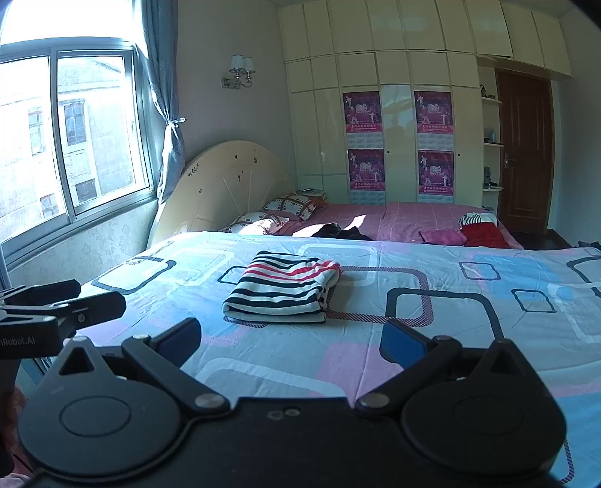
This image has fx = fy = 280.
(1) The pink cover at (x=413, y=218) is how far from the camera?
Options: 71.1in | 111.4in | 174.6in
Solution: 71.1in
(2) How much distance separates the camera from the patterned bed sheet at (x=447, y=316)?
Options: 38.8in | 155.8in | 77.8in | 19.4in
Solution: 19.4in
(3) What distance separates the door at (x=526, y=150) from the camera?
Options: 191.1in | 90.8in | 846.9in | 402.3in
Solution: 90.8in
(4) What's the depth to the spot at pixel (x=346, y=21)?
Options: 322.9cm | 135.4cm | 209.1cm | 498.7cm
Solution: 209.1cm
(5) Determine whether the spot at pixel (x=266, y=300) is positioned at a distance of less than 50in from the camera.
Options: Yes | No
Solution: Yes
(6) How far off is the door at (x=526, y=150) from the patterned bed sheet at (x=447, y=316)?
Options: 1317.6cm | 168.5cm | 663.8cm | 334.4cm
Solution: 334.4cm
